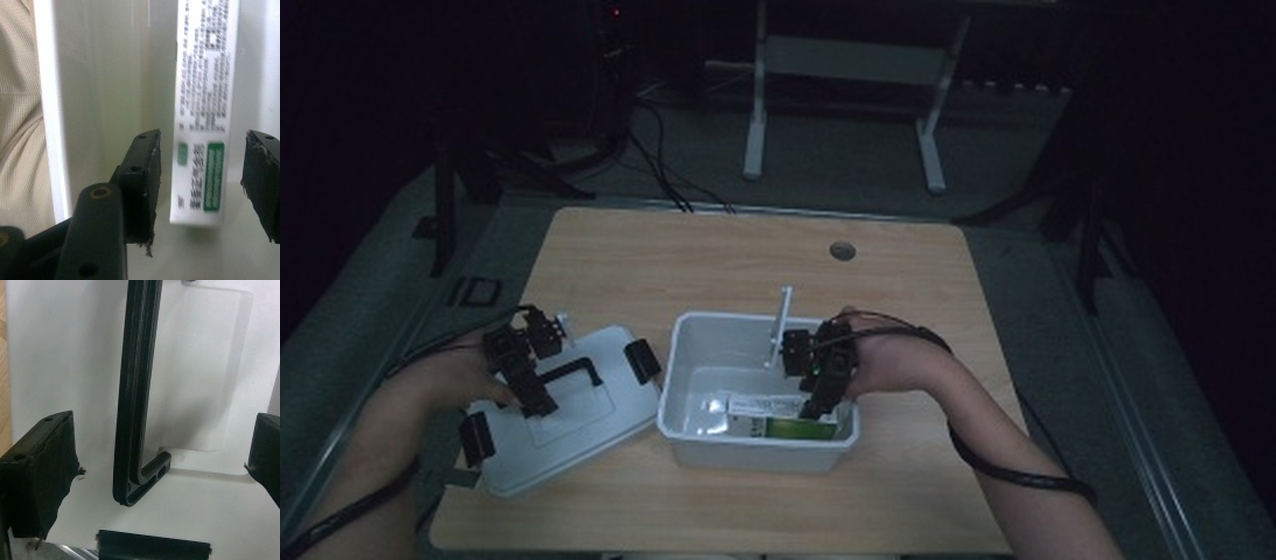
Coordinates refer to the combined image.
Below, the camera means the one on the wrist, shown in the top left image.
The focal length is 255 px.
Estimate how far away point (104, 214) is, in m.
0.063
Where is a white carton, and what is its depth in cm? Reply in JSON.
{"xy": [205, 110], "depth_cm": 12.0}
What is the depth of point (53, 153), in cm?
9.9
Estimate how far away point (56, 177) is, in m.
0.101
